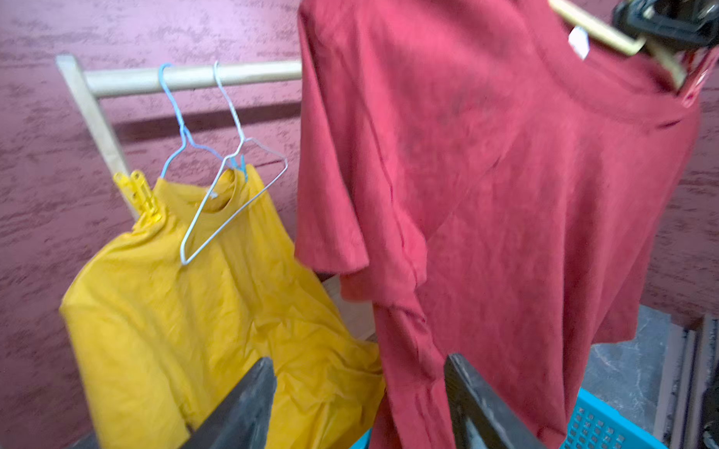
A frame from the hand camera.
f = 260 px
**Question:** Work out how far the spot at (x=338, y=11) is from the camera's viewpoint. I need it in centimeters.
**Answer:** 16.4 cm

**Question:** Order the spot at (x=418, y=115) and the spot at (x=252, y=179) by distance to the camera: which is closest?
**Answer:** the spot at (x=418, y=115)

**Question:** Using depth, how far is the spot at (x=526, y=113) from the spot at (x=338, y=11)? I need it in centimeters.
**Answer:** 15.7 cm

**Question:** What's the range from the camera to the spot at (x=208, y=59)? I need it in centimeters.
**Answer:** 49.6 cm

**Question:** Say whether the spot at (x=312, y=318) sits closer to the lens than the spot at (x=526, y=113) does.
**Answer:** nope

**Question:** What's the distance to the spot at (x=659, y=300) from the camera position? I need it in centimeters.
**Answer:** 62.8 cm

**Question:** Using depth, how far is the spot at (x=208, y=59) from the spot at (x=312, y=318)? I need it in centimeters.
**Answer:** 53.1 cm

